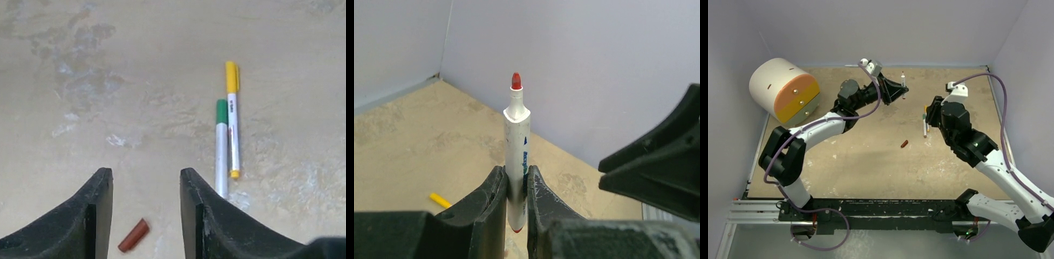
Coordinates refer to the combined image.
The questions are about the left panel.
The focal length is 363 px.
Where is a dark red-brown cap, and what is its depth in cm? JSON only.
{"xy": [133, 235], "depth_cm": 39.7}
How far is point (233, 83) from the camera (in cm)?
42.8
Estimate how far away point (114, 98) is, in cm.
46.5
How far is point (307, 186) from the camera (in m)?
0.384
